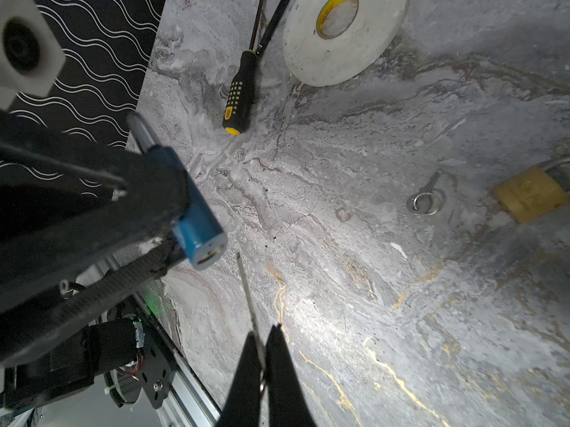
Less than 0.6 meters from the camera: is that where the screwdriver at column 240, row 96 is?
Yes.

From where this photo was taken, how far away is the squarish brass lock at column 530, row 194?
0.154 meters.

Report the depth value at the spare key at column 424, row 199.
0.188 meters.

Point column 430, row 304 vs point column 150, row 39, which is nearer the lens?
Point column 430, row 304.

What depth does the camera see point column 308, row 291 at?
0.231 meters.

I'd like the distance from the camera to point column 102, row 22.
0.414 meters.

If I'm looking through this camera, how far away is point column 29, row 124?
0.058 meters.

